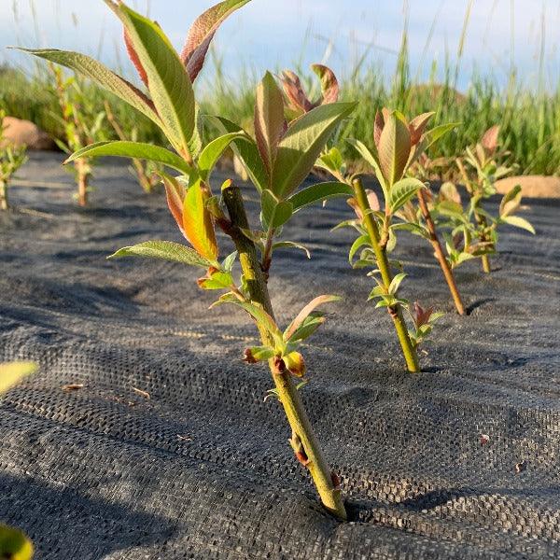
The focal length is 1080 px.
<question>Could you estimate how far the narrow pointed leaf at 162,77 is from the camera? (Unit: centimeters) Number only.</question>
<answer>42.4</answer>
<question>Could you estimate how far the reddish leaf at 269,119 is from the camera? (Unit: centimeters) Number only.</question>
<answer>47.8</answer>
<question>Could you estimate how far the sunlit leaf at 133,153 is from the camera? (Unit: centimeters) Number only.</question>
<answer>44.2</answer>
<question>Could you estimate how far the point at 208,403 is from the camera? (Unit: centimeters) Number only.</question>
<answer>73.4</answer>
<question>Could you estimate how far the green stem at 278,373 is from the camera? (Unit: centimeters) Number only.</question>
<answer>49.2</answer>
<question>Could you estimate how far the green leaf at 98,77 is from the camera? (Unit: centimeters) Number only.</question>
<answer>44.8</answer>
